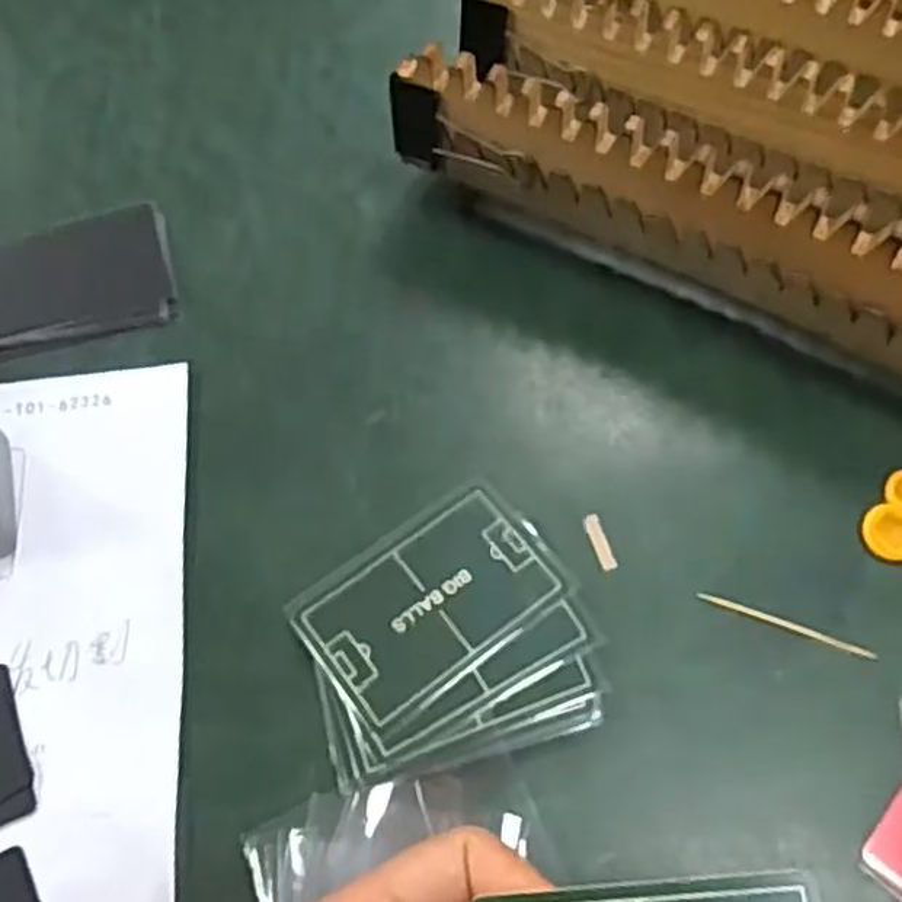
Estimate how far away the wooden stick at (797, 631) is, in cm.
32.9
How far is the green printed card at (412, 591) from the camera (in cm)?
32.7
